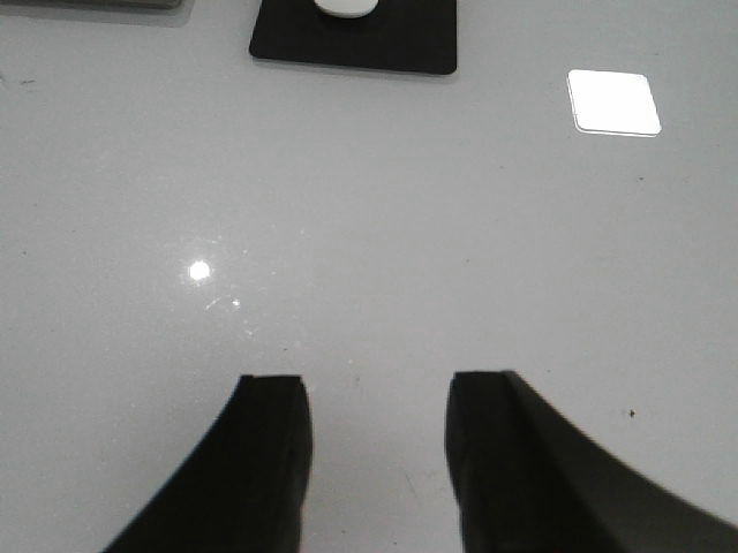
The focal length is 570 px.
point (661, 427) distance to camera: 0.310 m
more distant of point (288, 255) / point (733, 97): Point (733, 97)
nearest pick (point (91, 66), point (729, 383)): Point (729, 383)
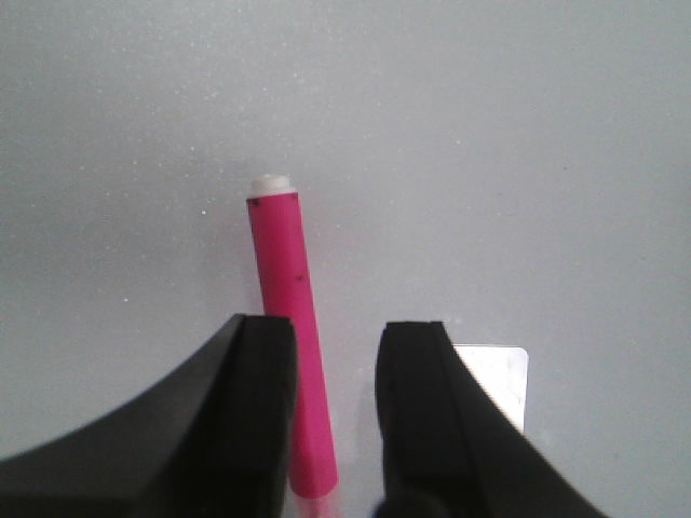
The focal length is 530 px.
point (545, 290) distance to camera: 0.189 m
more distant of point (256, 145) / point (216, 431): Point (256, 145)
